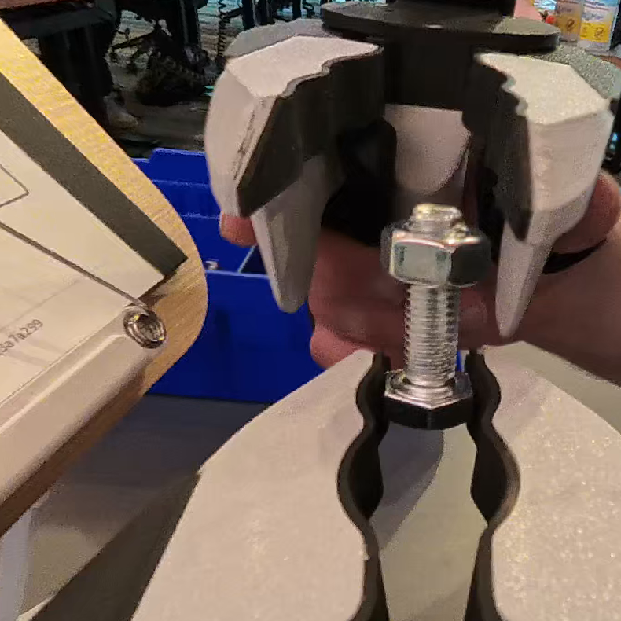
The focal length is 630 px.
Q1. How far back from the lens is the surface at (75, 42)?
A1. It's about 326.0 centimetres away.

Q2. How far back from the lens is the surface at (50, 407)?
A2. It's about 15.6 centimetres away.

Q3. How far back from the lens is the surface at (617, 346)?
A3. It's about 29.8 centimetres away.

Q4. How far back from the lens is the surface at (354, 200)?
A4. It's about 19.9 centimetres away.

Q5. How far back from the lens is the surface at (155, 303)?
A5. It's about 22.4 centimetres away.

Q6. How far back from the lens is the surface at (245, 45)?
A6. It's about 17.3 centimetres away.

